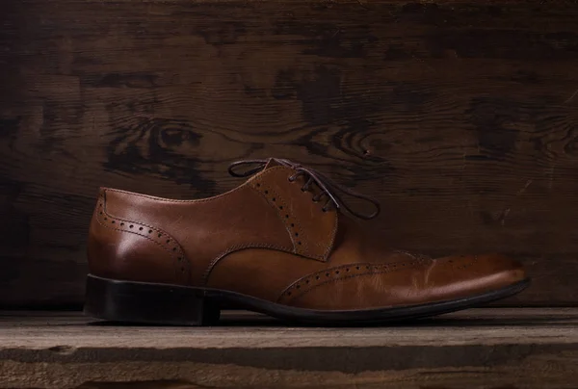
nearer the camera? the point at (x=471, y=147) or the laced shoelace
The laced shoelace.
nearer the camera? the shoe sole or the point at (x=27, y=153)
The shoe sole.
nearer the camera? the point at (x=416, y=23) or the black heel block
The black heel block.
nearer the camera? the men's dress shoe located at (x=270, y=258) or the point at (x=462, y=122)
The men's dress shoe located at (x=270, y=258).
Can you estimate how far the laced shoelace located at (x=309, y=181) is from the men's dress shoe located at (x=270, y=258)?
About 6.1 cm.
Distance from the black heel block located at (x=148, y=303) to the point at (x=416, y=23)?
About 38.6 cm.
